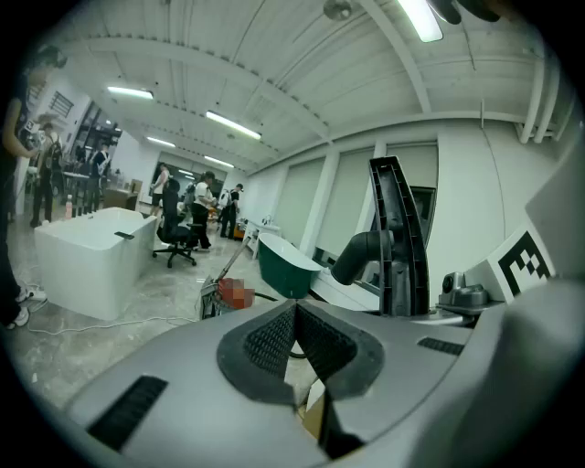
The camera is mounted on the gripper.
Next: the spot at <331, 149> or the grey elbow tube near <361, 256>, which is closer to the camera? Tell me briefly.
The grey elbow tube near <361, 256> is nearer.

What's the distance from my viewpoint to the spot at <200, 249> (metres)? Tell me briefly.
2.39m.

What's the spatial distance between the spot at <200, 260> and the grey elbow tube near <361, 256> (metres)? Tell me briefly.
Just about 2.48m.

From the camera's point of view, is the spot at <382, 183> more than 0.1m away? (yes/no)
Yes.

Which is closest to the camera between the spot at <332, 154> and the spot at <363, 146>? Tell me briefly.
That would be the spot at <363, 146>.

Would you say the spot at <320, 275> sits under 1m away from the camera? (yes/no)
No.

